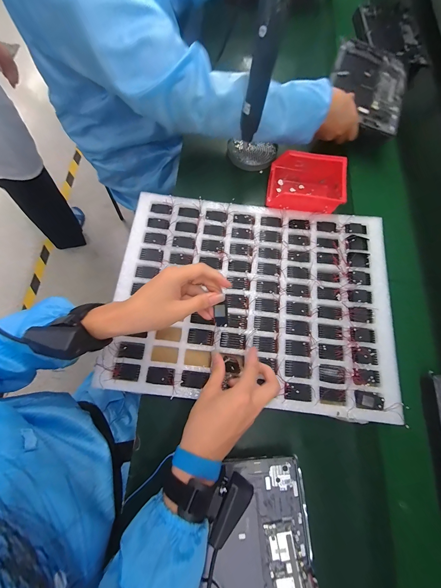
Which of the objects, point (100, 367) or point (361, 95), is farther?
point (361, 95)

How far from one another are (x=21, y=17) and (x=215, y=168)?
1.321 ft

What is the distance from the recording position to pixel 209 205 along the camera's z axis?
1.572 ft

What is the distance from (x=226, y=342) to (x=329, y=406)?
0.186m

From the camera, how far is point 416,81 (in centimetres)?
79.4

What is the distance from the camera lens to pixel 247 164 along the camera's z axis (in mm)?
531

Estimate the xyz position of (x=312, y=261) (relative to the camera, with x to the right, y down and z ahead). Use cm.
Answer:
(17.1, -6.2, 44.8)

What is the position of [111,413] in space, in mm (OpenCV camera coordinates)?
(-205, 224, 451)

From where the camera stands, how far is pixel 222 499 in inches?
11.12

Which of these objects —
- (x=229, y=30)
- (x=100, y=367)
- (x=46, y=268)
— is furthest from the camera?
(x=46, y=268)

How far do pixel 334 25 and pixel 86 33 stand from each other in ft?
2.815

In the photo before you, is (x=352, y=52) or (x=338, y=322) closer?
(x=338, y=322)

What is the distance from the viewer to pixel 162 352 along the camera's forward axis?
42.4 centimetres

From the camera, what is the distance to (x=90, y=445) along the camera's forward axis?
0.351 metres

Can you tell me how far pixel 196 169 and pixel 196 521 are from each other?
64.2 centimetres

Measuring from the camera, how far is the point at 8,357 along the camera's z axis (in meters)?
0.309

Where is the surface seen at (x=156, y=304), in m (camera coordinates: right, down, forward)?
(-0.080, 0.013, 0.303)

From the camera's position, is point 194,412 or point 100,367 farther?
point 100,367

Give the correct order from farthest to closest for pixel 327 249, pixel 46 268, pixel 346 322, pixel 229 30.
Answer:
1. pixel 46 268
2. pixel 229 30
3. pixel 327 249
4. pixel 346 322

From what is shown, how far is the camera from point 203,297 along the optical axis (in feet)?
1.067

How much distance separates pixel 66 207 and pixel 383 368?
1.200m

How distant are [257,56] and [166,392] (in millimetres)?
517

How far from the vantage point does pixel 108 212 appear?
1275 mm
